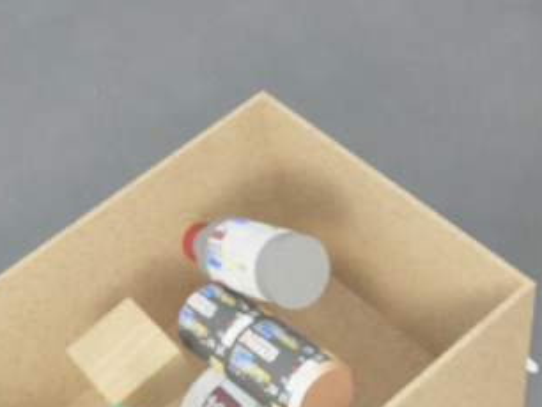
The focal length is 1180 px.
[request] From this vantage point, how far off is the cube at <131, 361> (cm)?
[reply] Approximately 78.0 cm.
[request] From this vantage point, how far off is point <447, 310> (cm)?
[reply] Approximately 84.6 cm.
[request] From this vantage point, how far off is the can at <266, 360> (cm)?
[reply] Approximately 74.9 cm.
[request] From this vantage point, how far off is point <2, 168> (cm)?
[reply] Approximately 110.0 cm.
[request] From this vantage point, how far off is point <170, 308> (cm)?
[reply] Approximately 94.2 cm.
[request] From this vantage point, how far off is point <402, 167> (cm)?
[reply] Approximately 104.5 cm.
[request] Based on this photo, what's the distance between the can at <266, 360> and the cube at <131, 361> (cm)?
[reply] Approximately 9.5 cm.
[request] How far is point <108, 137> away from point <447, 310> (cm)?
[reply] Approximately 40.9 cm.
